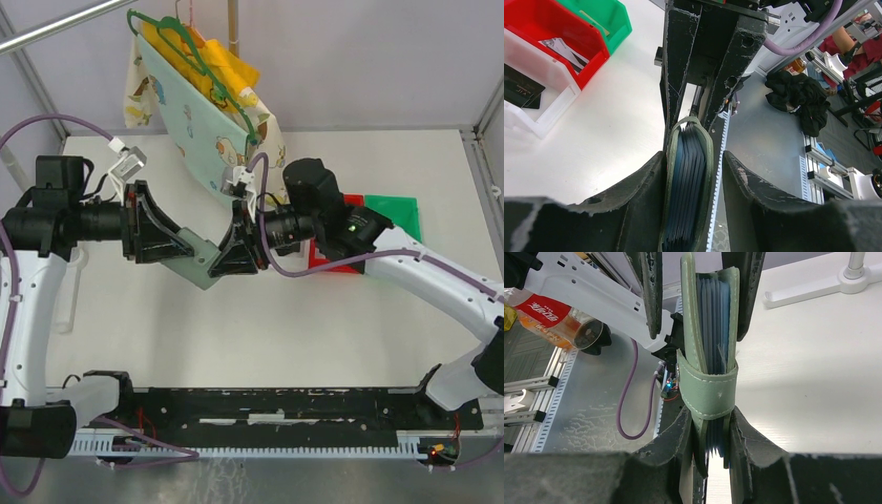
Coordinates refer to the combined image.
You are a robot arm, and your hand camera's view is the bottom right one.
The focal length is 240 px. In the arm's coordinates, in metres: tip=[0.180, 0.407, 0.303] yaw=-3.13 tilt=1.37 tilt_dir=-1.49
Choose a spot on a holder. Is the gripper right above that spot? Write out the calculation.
Holder: at (706, 333)
Going straight down, the gripper lands at: (712, 409)
Gap right in the picture: about 0.018 m (as if seen from straight overhead; perspective puts the point's pixel left of the landing spot)
Gap up in the picture: about 0.010 m
Picture right, in the arm's axes = (cos(yaw), sin(yaw)) = (cos(-3.13), sin(-3.13)) = (-1.000, -0.012)
Picture up, in the arm's axes = (-sin(yaw), cos(yaw)) = (0.012, -1.000)
Move = gap right * picture right + gap up * picture up = 0.018 * (-1.000, -0.012) + 0.010 * (0.012, -1.000) = (-0.018, -0.010) m
New position = tip + move = (0.180, 0.407) + (-0.018, -0.010) = (0.162, 0.397) m
Distance to move = sqrt((-0.018)^2 + (-0.010)^2) = 0.021 m
Lined up (within 0.02 m)? 0.021 >= 0.02, so no
